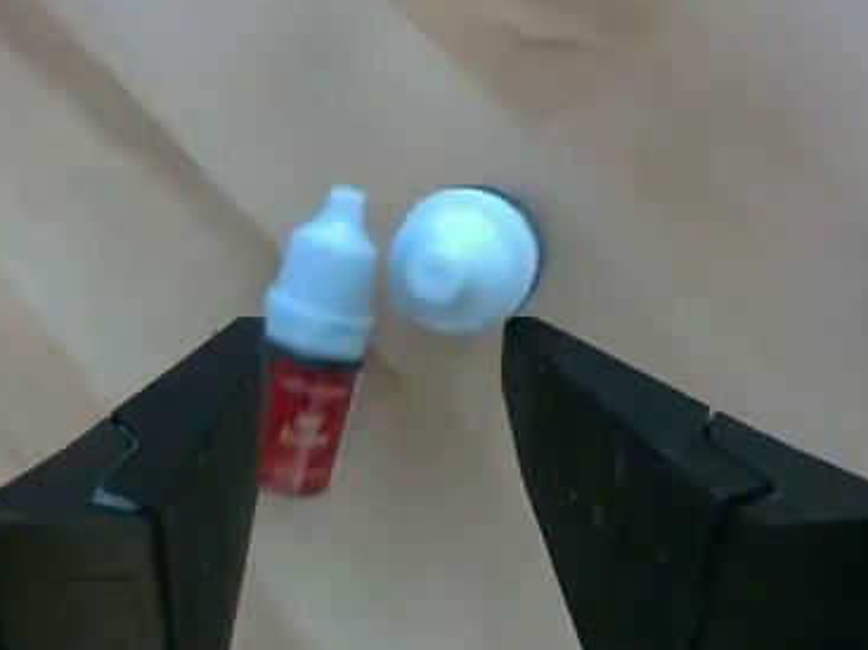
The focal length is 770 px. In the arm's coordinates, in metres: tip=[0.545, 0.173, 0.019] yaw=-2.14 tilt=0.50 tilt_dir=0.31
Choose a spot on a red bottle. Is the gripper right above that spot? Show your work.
Red bottle: at (313, 386)
Where the gripper would land: (439, 335)
Offset right in the picture ~ -0.014 m
Offset up in the picture ~ -0.006 m
Picture right, in the arm's axes = (cos(yaw), sin(yaw)) = (cos(-2.14), sin(-2.14)) = (-0.539, -0.842)
Picture up, in the arm's axes = (-sin(yaw), cos(yaw)) = (0.842, -0.539)
Move = offset right * picture right + offset up * picture up = -0.014 * (-0.539, -0.842) + (-0.006) * (0.842, -0.539) = (0.002, 0.015) m
New position = tip + move = (0.545, 0.173) + (0.002, 0.015) = (0.547, 0.188) m
Length of the move = sqrt(0.002**2 + 0.015**2) = 0.015 m
Lined up (within 0.02 m)? 0.015 < 0.02, so yes
